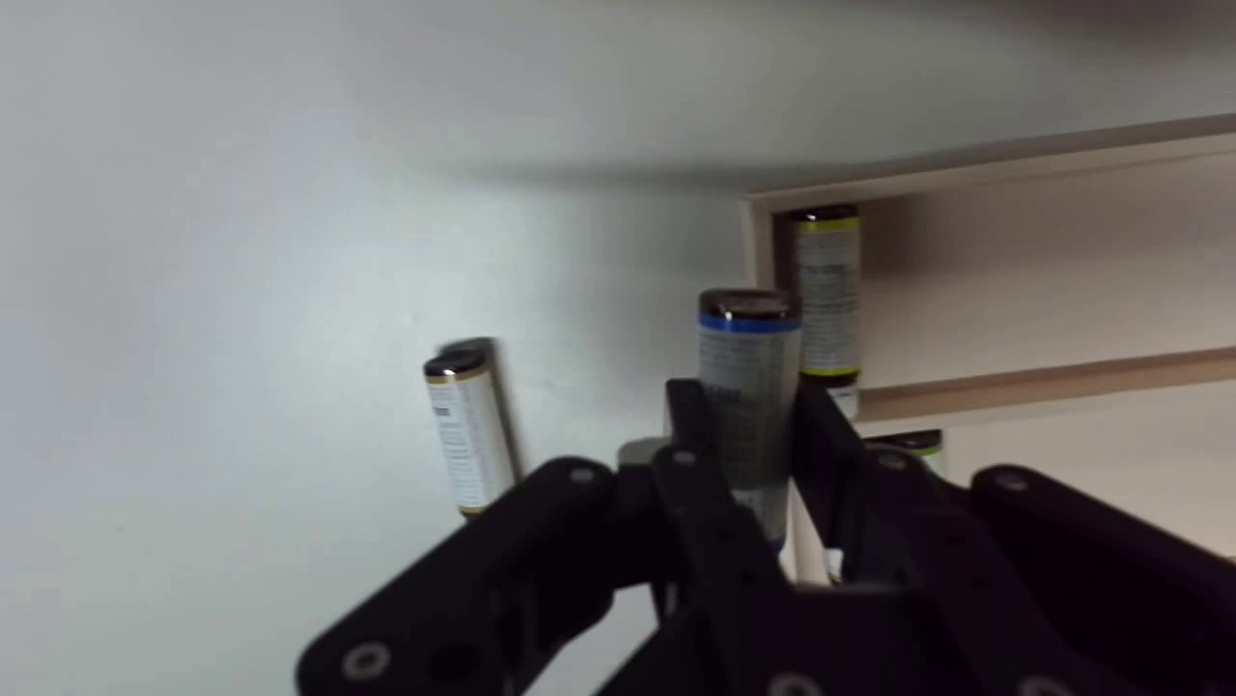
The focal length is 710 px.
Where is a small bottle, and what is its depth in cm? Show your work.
Position in the image: (469, 431)
Edge pixels: (439, 438), (501, 424)
Span in pixels = sqrt((501 - 439)^2 + (438 - 424)^2) = 64 px
Actual span ≈ 2.4 cm
Distance from the camera = focal length * actual span / span in pixels = 710 * 2.4 / 64 = 26.6 cm
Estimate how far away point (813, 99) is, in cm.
25.6
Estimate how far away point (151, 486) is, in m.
0.293
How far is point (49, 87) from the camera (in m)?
0.250
